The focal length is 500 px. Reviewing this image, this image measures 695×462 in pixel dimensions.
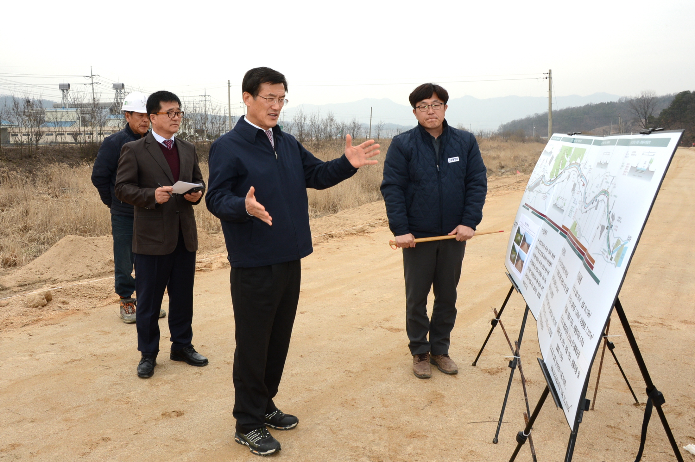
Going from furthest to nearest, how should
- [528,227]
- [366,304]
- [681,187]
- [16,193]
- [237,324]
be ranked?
[681,187]
[16,193]
[366,304]
[528,227]
[237,324]

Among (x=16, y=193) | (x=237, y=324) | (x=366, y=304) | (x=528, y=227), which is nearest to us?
(x=237, y=324)

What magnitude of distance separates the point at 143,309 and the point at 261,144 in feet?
6.22

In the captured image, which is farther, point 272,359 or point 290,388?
point 290,388

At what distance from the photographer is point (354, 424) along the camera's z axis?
3125 millimetres

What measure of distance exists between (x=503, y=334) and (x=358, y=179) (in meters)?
12.8

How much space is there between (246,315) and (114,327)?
9.07 feet

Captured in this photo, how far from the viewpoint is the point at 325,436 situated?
299 cm

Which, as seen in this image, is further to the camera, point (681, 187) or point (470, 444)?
point (681, 187)

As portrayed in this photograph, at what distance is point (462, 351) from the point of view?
14.0ft

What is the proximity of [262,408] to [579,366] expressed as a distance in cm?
176

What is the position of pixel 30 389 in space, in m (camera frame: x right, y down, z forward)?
(-2.27, 1.14, 3.59)

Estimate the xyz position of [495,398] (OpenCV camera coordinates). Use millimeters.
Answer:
(1027, 1158, 3463)

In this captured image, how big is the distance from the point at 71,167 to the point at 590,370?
25266mm

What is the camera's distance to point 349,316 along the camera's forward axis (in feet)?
17.1

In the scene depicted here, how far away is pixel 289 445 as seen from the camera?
2908 millimetres

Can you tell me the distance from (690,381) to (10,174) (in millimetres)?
19946

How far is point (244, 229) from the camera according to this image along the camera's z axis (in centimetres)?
268

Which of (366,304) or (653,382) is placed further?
(366,304)

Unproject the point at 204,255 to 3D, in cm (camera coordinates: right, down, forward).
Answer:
(-226, 40, 791)

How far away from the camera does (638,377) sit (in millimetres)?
3725

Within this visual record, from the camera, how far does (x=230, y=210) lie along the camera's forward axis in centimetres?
248

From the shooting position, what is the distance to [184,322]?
4.03 metres
